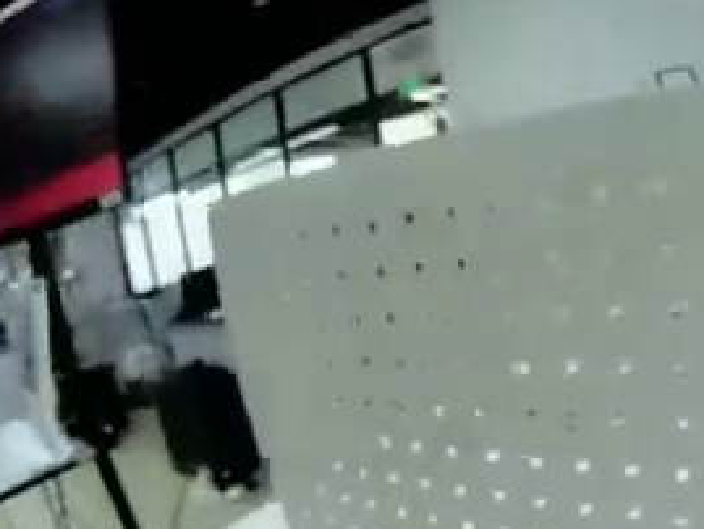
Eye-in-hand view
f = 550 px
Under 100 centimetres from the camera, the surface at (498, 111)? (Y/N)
N.
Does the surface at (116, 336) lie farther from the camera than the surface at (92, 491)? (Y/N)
Y.
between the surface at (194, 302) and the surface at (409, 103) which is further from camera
the surface at (409, 103)
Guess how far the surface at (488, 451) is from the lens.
The depth is 28 centimetres.
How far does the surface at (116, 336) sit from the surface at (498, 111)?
It's about 391 centimetres.
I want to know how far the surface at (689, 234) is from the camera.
Looks like 19 centimetres.
